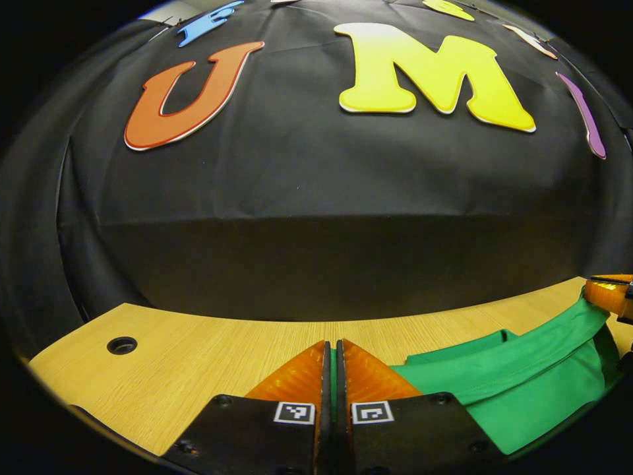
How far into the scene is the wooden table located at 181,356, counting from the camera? The wooden table located at 181,356 sits about 0.184 m away.
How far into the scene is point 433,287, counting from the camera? Point 433,287 sits about 0.246 m away.
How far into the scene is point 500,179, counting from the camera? Point 500,179 sits about 0.201 m away.
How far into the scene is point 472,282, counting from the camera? Point 472,282 sits about 0.239 m away.
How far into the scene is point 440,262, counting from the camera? Point 440,262 sits about 0.235 m away.
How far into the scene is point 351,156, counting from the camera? Point 351,156 sits about 0.225 m away.
